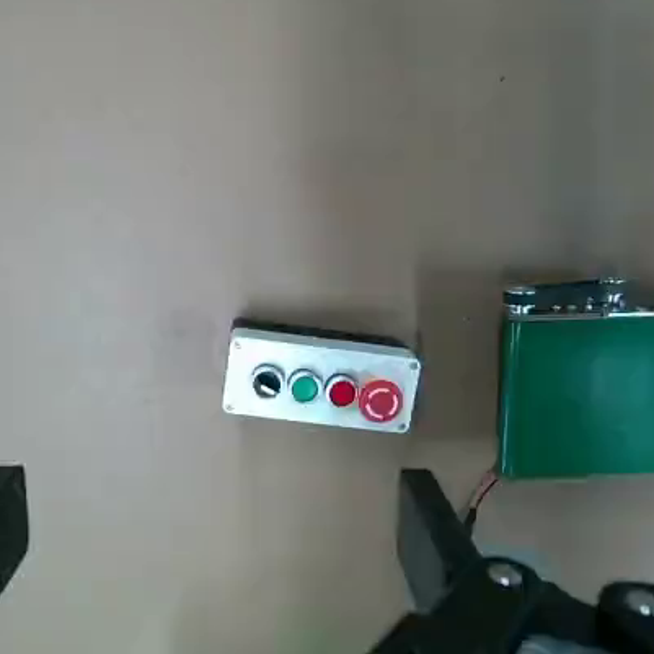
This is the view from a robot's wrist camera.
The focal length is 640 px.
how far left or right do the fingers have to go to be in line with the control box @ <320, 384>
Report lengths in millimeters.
63 millimetres right
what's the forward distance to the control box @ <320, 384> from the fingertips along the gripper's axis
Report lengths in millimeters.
391 millimetres
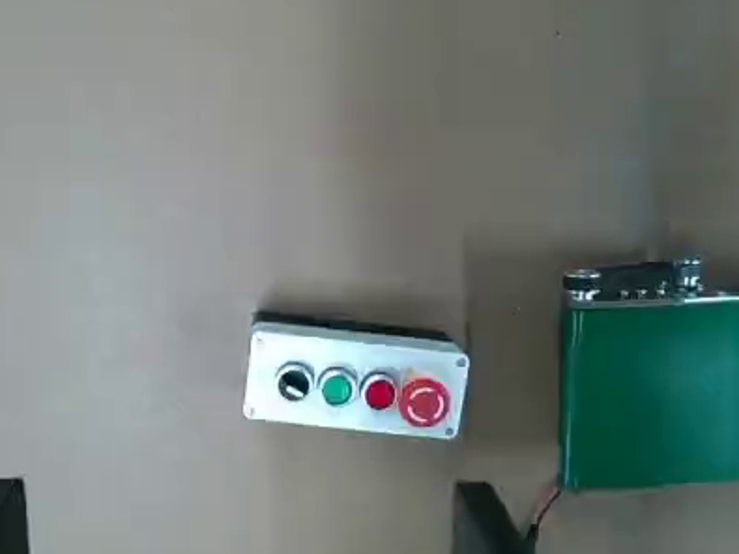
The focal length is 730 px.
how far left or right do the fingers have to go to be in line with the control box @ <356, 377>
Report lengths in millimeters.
57 millimetres right
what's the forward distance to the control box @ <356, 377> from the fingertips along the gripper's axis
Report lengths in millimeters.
396 millimetres
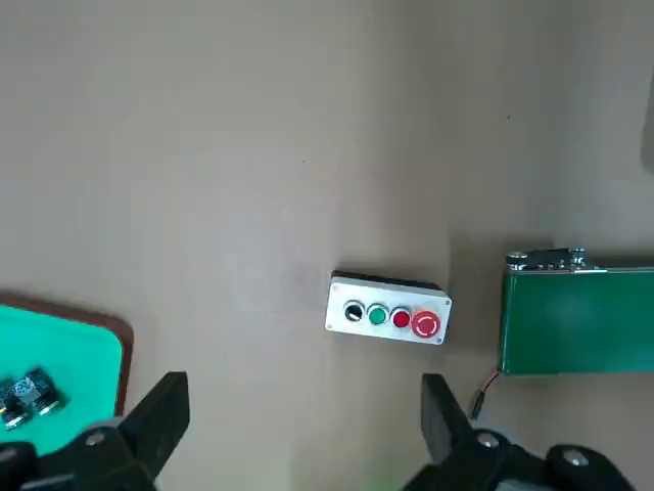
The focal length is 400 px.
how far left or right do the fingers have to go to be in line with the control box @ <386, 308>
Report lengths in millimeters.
82 millimetres right
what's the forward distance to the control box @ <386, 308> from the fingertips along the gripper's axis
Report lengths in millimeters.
389 millimetres
